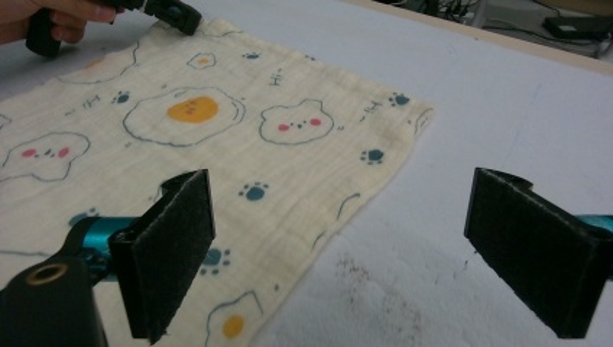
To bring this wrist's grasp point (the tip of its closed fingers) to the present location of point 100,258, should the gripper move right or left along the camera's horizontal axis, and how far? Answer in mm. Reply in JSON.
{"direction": "left", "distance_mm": 54}

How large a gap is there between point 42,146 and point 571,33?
2.22m

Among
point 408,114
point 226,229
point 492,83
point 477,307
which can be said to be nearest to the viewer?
point 477,307

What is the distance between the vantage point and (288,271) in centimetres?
15.9

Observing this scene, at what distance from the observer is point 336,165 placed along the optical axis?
0.21 m

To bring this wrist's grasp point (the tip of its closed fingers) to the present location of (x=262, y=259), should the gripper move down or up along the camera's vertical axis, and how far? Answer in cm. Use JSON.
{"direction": "down", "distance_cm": 3.8}

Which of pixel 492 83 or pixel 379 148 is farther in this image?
pixel 492 83

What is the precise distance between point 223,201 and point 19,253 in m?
0.11

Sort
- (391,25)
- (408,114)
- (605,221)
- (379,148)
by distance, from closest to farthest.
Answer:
(605,221)
(379,148)
(408,114)
(391,25)

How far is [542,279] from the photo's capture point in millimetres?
70

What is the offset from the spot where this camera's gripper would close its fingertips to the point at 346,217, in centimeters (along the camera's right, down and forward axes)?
(1.4, 1.9, 6.7)

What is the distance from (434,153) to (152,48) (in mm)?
288

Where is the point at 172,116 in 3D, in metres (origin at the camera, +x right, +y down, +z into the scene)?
(-0.103, -0.044, 0.242)

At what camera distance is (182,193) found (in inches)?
3.28

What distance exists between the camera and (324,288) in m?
0.15

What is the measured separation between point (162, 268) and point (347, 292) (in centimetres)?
10.2

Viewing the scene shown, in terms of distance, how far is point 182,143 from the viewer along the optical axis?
22.2cm

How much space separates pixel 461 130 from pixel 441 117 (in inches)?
0.72

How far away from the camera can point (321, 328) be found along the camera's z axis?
0.14 m

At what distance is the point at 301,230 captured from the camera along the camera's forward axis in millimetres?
174

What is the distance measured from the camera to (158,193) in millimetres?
193

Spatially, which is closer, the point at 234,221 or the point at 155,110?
the point at 234,221

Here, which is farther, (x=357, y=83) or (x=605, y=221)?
(x=357, y=83)

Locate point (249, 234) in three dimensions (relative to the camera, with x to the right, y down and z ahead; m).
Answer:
(-0.031, 0.034, 0.173)

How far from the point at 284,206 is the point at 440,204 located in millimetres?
92

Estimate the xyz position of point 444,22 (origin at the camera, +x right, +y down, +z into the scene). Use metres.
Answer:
(0.157, -0.171, 0.355)

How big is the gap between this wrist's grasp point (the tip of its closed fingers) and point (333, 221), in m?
0.07
